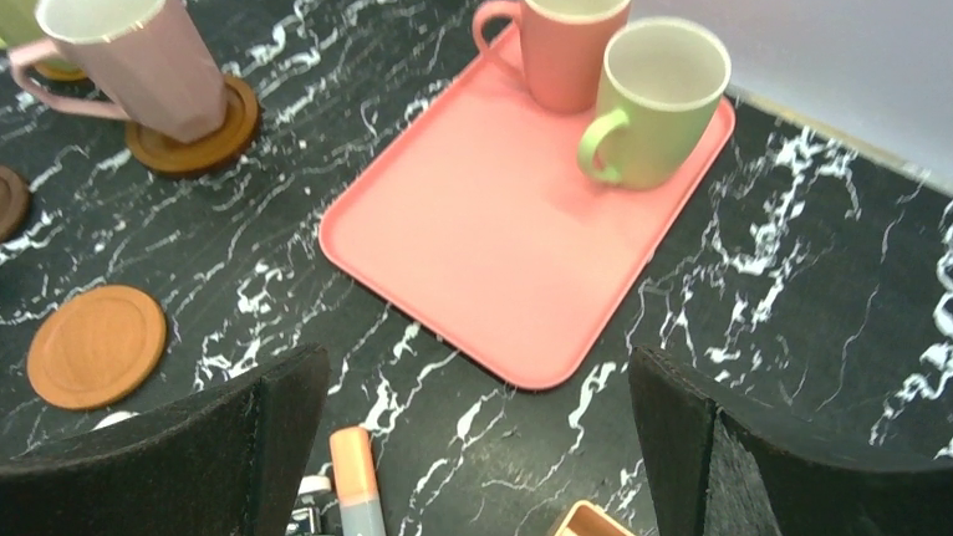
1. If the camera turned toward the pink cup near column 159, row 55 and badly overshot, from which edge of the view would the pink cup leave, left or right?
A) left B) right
B
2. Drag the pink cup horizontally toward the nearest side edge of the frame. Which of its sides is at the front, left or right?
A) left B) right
A
